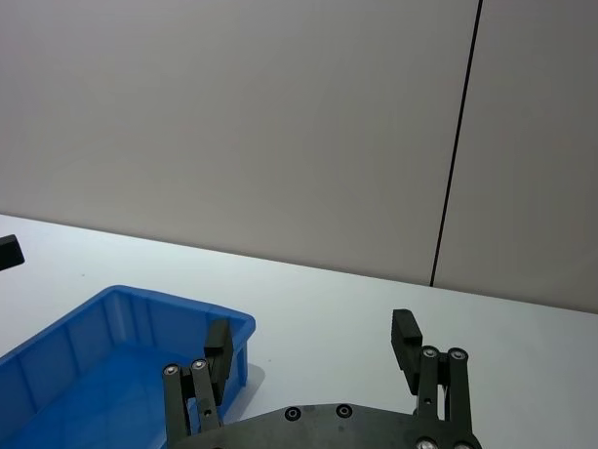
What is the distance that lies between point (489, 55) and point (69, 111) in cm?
65.1

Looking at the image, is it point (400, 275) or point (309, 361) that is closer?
point (309, 361)

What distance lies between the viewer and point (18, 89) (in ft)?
2.216

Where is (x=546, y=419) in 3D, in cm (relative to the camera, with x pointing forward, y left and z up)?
(35.1, -23.0, -18.1)

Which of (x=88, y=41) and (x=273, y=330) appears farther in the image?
(x=88, y=41)

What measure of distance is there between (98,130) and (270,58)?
337 mm

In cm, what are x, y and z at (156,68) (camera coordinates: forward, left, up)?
(58.4, 21.7, 23.7)

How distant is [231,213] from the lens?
0.635 meters

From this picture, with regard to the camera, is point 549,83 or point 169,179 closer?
point 549,83

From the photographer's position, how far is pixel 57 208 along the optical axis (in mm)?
758

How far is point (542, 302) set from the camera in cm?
52.2

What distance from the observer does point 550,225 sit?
1.583 ft

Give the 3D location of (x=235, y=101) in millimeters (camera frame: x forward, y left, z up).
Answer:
(563, 93, 181)

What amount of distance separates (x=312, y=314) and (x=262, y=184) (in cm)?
21.7

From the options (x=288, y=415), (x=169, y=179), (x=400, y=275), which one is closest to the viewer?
(x=288, y=415)

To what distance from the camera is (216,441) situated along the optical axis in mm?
96

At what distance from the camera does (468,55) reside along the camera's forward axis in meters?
0.448

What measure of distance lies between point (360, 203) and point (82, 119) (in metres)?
0.493

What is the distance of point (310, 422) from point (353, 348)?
0.359m

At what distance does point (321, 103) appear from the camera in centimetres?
52.5

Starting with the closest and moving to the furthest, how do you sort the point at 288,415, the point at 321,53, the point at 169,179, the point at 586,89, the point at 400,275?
1. the point at 288,415
2. the point at 586,89
3. the point at 321,53
4. the point at 400,275
5. the point at 169,179

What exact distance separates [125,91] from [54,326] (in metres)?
0.405

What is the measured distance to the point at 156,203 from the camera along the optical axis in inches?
26.58
